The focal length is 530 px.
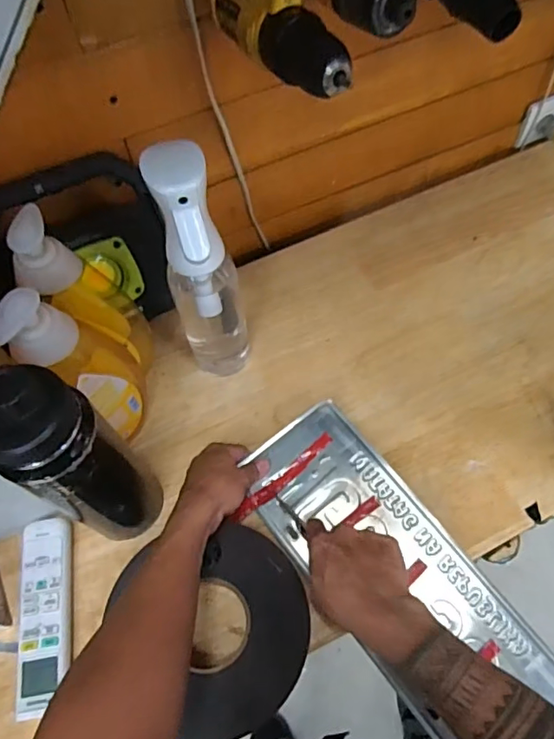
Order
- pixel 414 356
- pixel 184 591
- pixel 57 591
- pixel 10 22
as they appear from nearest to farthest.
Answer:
pixel 184 591, pixel 10 22, pixel 57 591, pixel 414 356

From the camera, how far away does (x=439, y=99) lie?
727 millimetres

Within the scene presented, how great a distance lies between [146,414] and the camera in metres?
0.609

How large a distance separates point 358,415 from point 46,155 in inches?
16.38

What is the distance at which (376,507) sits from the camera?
21.27 inches

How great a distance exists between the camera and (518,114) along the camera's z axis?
79.7cm

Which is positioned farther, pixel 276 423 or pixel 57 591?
pixel 276 423

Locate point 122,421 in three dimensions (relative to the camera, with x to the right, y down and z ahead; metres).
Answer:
(-0.157, 0.054, 0.549)

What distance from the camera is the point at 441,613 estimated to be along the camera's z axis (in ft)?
1.637

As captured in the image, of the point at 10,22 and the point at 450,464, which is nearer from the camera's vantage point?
the point at 10,22

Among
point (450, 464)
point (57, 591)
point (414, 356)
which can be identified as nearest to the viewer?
point (57, 591)

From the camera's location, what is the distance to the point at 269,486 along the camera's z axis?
0.549m

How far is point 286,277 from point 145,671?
0.492 m

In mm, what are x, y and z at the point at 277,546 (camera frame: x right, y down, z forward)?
(1, 180, 528)

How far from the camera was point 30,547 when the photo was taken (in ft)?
1.757

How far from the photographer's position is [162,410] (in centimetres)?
61.4

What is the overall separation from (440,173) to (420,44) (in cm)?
21.6

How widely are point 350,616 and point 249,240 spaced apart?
20.53 inches

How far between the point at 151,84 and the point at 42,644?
53.8 centimetres

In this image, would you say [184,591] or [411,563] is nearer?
[184,591]

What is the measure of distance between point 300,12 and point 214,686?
551mm

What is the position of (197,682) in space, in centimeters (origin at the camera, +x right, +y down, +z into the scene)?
(-7.1, 28.0, 46.1)

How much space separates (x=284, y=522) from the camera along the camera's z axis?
1.760ft
